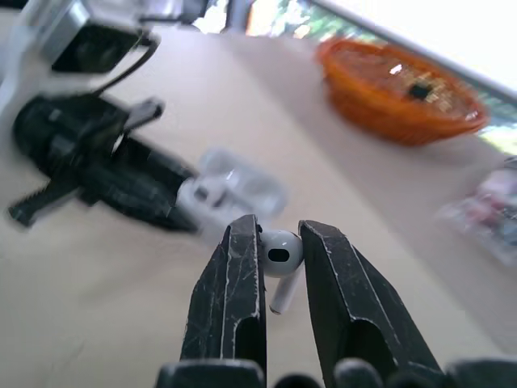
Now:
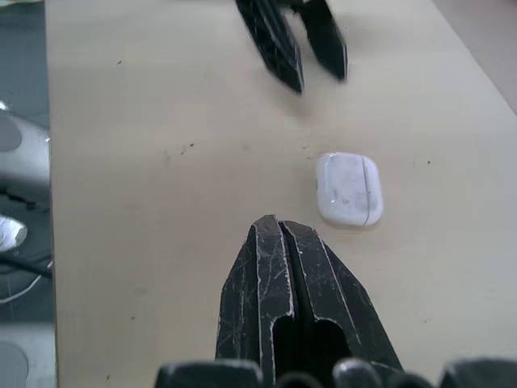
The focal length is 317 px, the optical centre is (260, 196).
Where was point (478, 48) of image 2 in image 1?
[364, 192]
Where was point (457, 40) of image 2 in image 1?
[345, 185]
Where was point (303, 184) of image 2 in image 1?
hidden
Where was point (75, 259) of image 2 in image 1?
out of view
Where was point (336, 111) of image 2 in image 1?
hidden
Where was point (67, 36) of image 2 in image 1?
out of view
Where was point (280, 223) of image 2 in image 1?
on the gripper
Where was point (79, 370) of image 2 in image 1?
out of view
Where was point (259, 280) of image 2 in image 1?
on the gripper
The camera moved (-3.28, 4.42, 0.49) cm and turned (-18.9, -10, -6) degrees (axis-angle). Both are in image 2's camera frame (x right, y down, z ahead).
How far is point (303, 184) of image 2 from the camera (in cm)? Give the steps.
Match in image 1: hidden, so can't triangulate
Depth by eye ≈ 20.7 cm
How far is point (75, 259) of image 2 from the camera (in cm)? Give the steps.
Match in image 1: out of view, so can't triangulate
Depth by eye ≈ 16.6 cm
